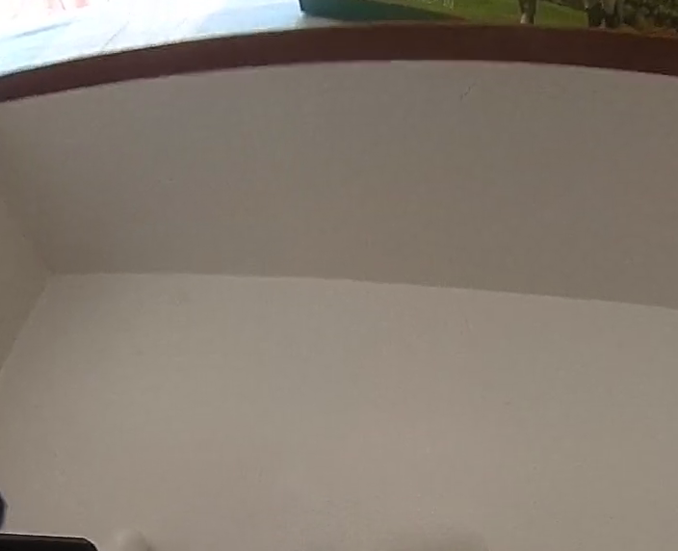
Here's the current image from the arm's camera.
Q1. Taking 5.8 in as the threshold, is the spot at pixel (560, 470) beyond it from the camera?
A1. yes

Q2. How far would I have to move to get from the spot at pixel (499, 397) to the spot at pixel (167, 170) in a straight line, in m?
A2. The 3D distance between the spot at pixel (499, 397) and the spot at pixel (167, 170) comes to 0.148 m.

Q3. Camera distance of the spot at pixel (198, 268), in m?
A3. The camera sees the spot at pixel (198, 268) at a depth of 0.311 m.

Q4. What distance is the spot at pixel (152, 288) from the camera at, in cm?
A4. From the lens, the spot at pixel (152, 288) is about 31.7 cm away.

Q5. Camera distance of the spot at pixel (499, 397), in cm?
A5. The estimated depth of the spot at pixel (499, 397) from the camera is 24.7 cm.

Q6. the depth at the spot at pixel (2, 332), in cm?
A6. The spot at pixel (2, 332) is at a depth of 30.9 cm.

